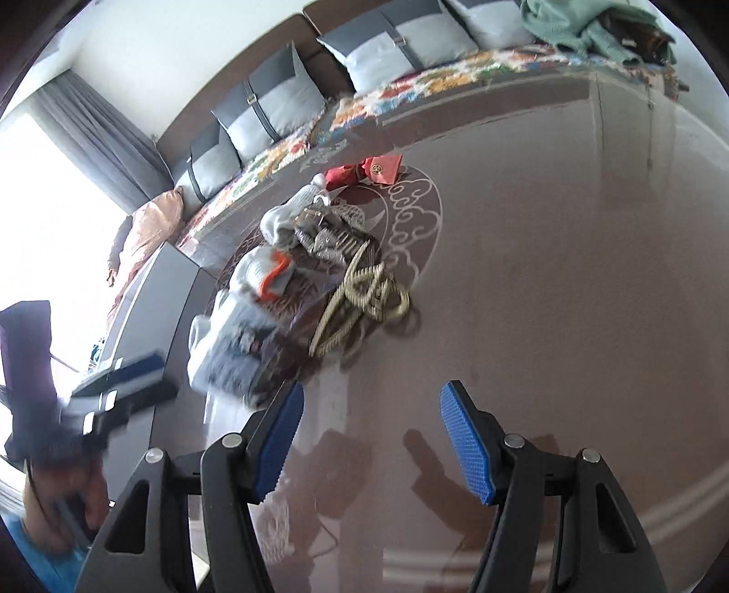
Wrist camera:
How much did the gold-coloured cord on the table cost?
The photo doesn't show what the cord cost, so I can't tell.
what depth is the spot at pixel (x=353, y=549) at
The spot at pixel (x=353, y=549) is at a depth of 12.9 centimeters.
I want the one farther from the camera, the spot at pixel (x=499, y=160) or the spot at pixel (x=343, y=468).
When the spot at pixel (x=499, y=160) and the spot at pixel (x=343, y=468) are compared by camera distance, the farther is the spot at pixel (x=499, y=160).
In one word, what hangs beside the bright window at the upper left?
Curtain
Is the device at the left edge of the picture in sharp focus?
No, it looks blurred.
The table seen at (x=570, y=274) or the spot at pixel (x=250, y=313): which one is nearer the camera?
Of the table seen at (x=570, y=274) and the spot at pixel (x=250, y=313), the one in front from the camera's view is the table seen at (x=570, y=274).
